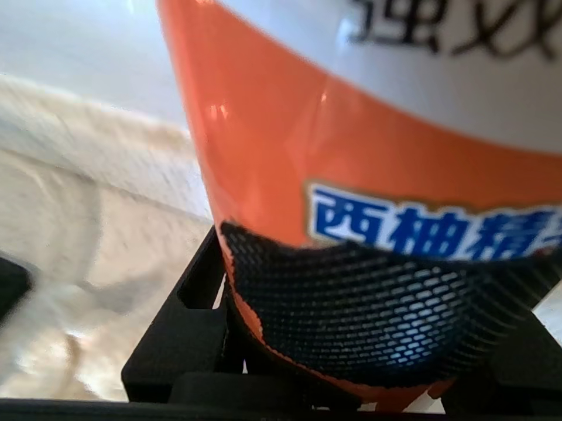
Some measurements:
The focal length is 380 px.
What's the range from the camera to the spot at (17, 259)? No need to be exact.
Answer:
The estimated depth of the spot at (17, 259) from the camera is 17 centimeters.
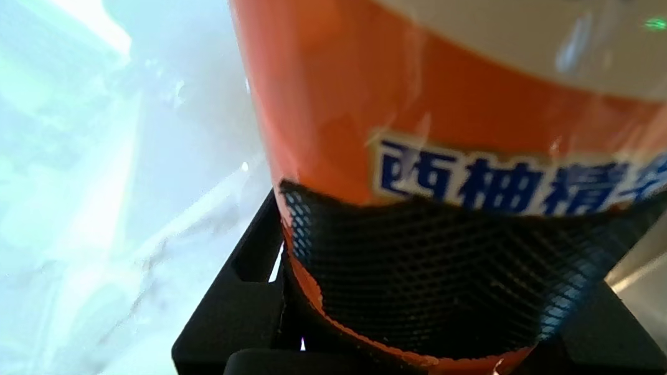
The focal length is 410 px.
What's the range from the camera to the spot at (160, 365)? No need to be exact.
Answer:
The estimated depth of the spot at (160, 365) from the camera is 55 centimeters.
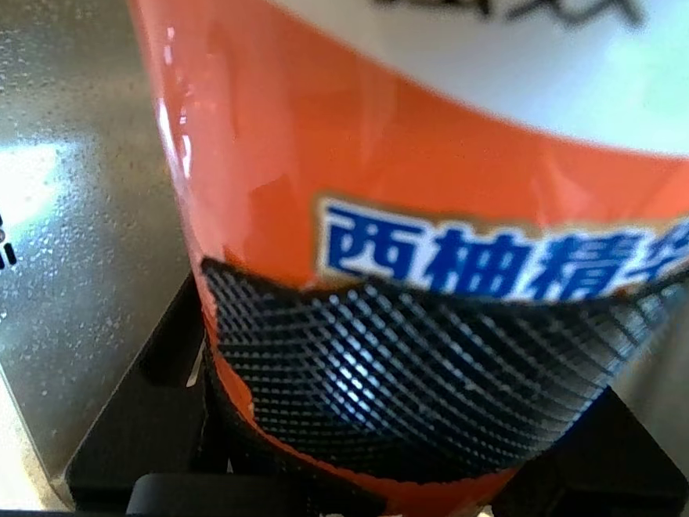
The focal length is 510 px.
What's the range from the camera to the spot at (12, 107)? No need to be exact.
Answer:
The estimated depth of the spot at (12, 107) from the camera is 32 centimeters.
